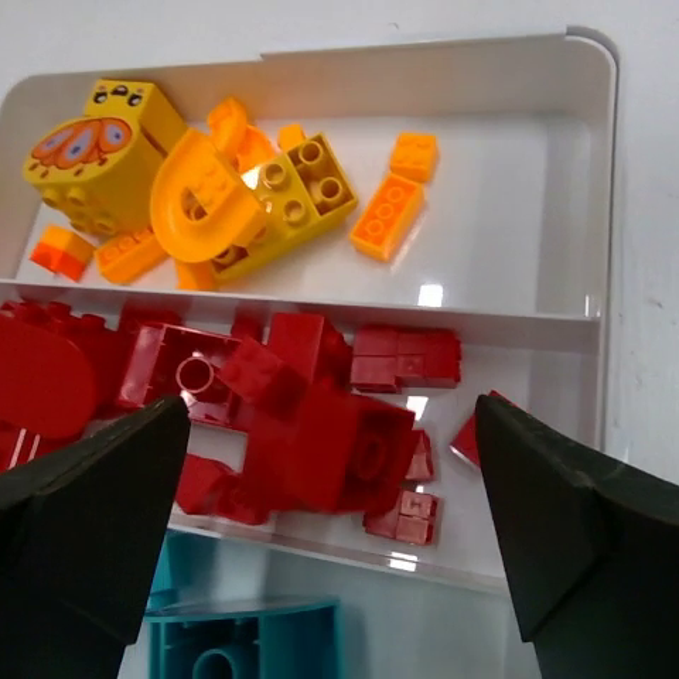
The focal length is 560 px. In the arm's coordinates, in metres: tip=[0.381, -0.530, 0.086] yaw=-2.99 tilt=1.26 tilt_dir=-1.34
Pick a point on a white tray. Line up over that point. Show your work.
White tray: pixel (504, 260)
Where the gripper would land: (340, 418)
Error right in the image ≈ 0.053 m
Error up in the image ≈ 0.066 m
Image right, in the arm's axes = (cos(yaw), sin(yaw)) = (cos(-2.99), sin(-2.99)) = (-0.989, -0.151)
Image up, in the arm's axes = (-sin(yaw), cos(yaw)) = (0.151, -0.989)
Move = error right × image right + error up × image up = 0.053 × (-0.989, -0.151) + 0.066 × (0.151, -0.989) = (-0.042, -0.073) m
Target = tip + move = (0.381, -0.530) + (-0.042, -0.073) = (0.339, -0.603) m
Distance to move = √((-0.042)² + (-0.073)²) = 0.084 m
Lined up before the move (within 0.02 m)? 0.084 ≥ 0.02, so no
